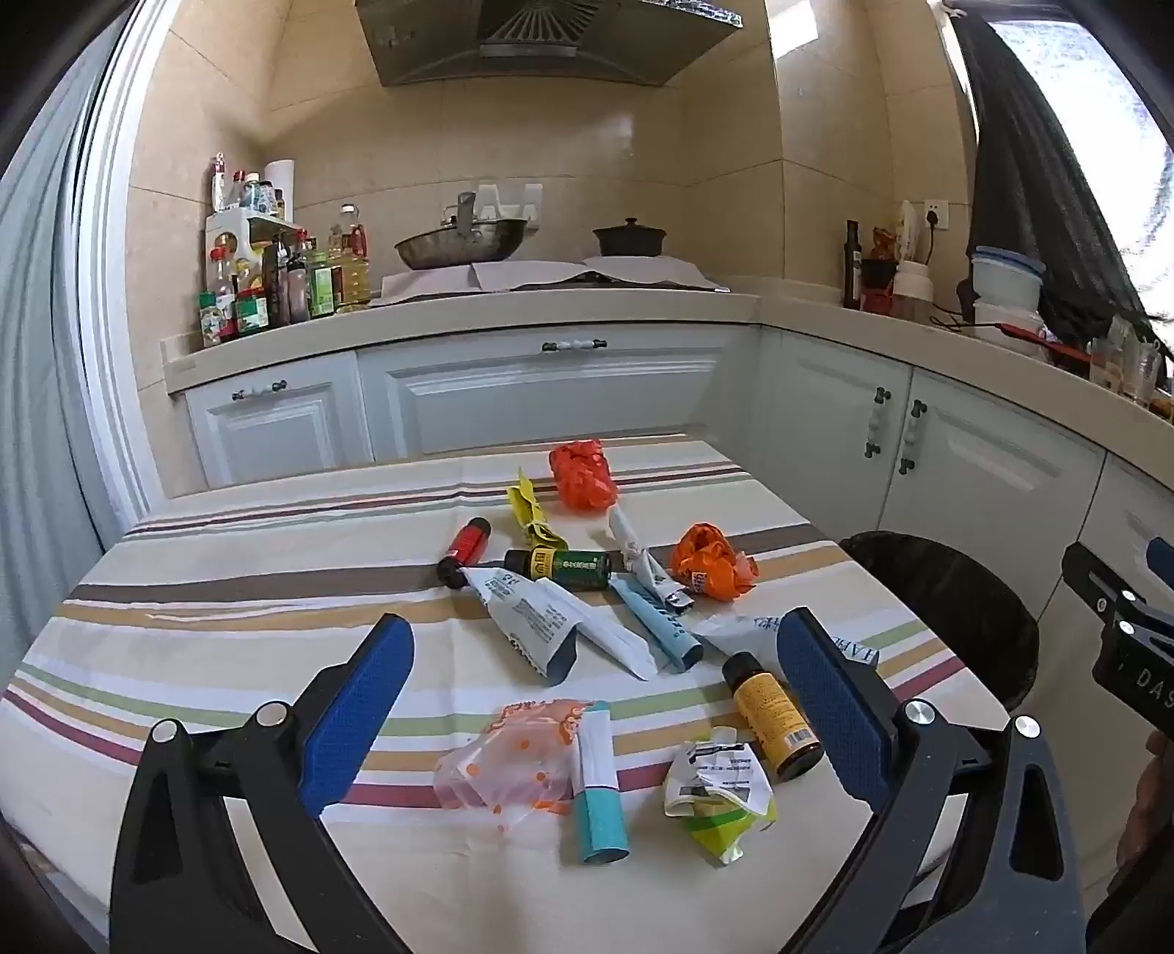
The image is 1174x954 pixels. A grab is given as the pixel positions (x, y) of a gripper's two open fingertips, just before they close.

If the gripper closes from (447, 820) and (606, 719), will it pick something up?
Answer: Yes

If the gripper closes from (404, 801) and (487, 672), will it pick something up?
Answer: No

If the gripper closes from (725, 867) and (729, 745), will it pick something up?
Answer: Yes

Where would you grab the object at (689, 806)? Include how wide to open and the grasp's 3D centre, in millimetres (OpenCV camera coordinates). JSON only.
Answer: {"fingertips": [[641, 871], [769, 739]], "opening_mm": 85, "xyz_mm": [48, 125, 147]}

